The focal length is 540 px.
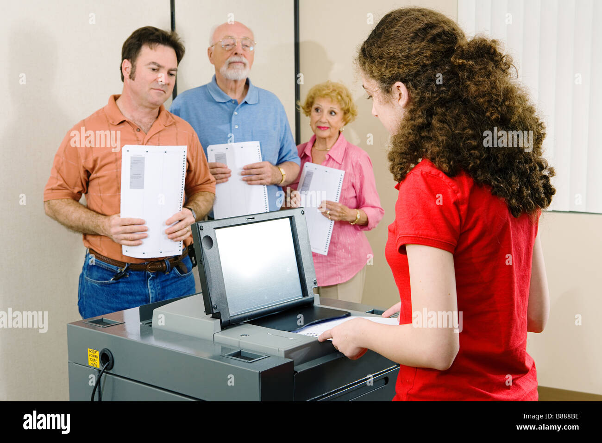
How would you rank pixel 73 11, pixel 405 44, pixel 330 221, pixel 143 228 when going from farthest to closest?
pixel 330 221
pixel 73 11
pixel 143 228
pixel 405 44

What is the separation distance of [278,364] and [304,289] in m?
0.38

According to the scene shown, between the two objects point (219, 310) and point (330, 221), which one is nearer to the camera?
point (219, 310)

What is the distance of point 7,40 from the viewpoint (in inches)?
84.3

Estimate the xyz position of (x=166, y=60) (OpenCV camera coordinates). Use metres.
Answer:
(-0.55, -0.66, 2.22)

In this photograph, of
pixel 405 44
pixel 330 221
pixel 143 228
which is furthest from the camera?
pixel 330 221

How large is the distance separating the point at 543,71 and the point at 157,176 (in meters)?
2.30

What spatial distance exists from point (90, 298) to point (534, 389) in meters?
1.67

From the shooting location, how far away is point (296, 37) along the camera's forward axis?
370 cm

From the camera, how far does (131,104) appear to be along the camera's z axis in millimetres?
2209

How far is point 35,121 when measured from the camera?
7.37 feet

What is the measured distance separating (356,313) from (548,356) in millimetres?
2212

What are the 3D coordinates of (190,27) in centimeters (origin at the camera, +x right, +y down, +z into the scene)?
(-59, -103, 289)

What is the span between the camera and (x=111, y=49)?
2523 millimetres

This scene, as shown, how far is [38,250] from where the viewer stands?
2301mm

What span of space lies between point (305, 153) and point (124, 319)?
6.18 feet

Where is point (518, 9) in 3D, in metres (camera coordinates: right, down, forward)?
(1.26, -1.22, 3.13)

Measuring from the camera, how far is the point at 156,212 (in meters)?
2.03

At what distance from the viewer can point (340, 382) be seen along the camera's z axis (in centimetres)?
117

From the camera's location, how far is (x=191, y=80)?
2.93 meters

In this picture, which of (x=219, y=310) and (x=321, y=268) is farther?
(x=321, y=268)

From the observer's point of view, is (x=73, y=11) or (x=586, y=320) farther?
(x=586, y=320)

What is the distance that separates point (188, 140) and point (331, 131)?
3.05ft
